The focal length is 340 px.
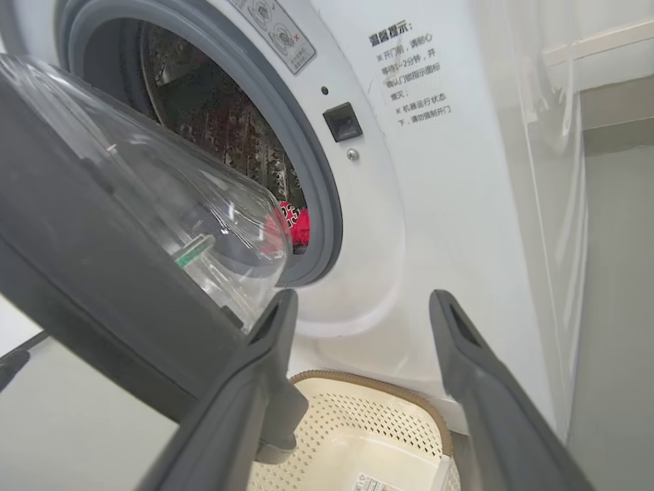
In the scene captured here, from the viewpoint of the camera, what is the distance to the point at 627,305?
0.509 meters

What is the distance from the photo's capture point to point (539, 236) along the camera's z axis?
234 millimetres

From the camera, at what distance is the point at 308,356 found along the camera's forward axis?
530 mm

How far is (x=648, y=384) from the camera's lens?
15.99 inches

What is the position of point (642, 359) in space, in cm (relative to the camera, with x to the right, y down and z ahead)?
(46.4, 16.6, 43.5)

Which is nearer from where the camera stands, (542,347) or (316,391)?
(542,347)

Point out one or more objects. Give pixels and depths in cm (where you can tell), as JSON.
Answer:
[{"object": "steel drum", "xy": [216, 129]}, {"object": "door latch socket", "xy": [342, 121], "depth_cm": 23.7}, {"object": "white washing machine", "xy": [434, 204], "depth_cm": 21.6}]

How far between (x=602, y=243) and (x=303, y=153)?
0.684m

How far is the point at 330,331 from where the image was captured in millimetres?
444

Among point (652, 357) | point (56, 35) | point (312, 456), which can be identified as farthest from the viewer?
point (312, 456)

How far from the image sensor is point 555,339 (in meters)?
0.286

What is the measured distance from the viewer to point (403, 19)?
16.0 cm

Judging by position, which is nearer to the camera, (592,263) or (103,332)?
(103,332)

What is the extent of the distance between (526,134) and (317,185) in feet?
0.514

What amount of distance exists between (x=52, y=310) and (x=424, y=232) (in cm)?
20.5

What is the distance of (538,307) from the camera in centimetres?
23.9

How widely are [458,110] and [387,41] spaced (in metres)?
0.049

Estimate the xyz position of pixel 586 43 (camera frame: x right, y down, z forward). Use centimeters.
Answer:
(70.8, -55.5, 87.9)
